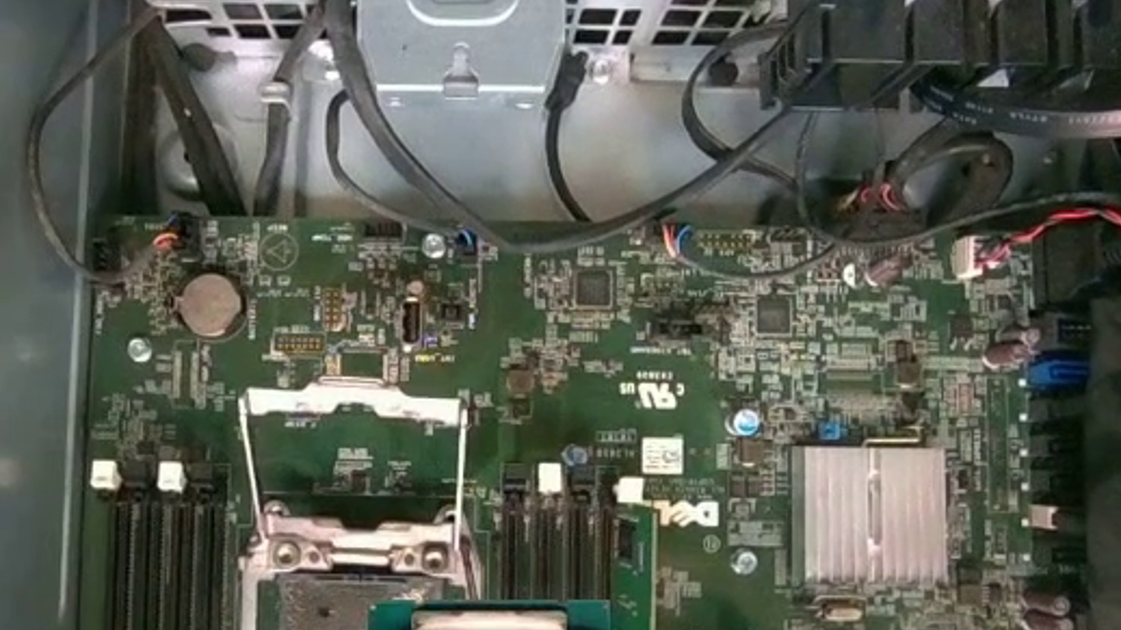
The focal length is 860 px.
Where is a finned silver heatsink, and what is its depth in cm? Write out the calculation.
Position in the image: (868, 516)
Endpoints: (793, 517), (946, 517)
Size in the image = 946 - 793 = 153 px
Physical size ≈ 4.6 cm
Depth = focal length * physical size / size in the image = 860 * 4.6 / 153 = 25.9 cm
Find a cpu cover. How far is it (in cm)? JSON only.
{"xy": [353, 544], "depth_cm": 26.4}
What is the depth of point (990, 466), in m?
0.271
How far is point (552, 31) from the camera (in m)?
0.199
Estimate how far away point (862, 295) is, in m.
0.275
